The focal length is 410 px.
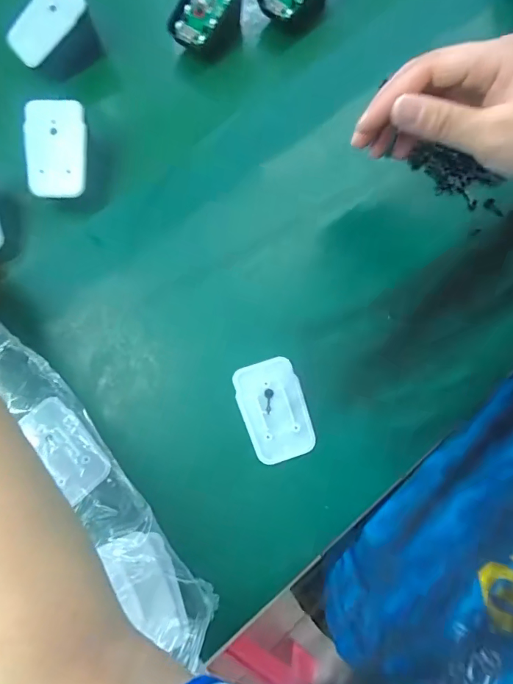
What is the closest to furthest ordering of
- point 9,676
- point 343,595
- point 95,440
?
point 9,676, point 95,440, point 343,595

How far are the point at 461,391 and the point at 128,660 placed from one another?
0.907 feet

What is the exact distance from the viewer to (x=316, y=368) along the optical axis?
0.344m

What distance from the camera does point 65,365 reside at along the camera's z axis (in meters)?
0.292

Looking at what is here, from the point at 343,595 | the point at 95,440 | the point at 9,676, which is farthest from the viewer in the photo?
the point at 343,595

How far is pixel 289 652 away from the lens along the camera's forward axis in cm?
82.4

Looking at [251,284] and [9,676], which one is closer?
[9,676]

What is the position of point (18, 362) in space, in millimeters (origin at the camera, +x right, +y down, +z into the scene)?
(-169, 15, 289)

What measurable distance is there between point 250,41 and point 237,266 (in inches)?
8.35

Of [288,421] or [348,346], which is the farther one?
[348,346]

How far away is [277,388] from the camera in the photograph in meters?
0.293

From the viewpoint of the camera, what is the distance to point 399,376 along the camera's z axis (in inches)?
13.12

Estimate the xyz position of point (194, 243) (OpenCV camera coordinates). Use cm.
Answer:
(-5.2, -8.2, 34.0)

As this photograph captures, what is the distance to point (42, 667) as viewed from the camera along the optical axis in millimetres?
147

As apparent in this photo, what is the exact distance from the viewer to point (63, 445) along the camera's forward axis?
279 millimetres

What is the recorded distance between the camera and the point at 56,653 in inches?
5.99

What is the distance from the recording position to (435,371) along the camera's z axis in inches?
12.79

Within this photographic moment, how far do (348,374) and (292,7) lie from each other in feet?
1.042

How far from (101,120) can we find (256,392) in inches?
10.38

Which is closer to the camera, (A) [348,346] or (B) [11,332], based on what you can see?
(B) [11,332]

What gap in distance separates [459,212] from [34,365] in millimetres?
349

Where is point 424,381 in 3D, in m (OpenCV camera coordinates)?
(0.135, 0.031, 0.327)

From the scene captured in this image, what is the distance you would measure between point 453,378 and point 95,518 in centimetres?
27.8
